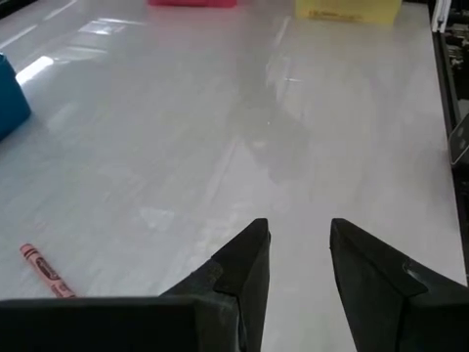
Q: If the red crayon were removed, would the number of items to the right of the gripper, from the camera's view, go down?
A: no
Q: Pulling the red crayon to centre it in the picture: is the leading edge its left or right side?
A: right
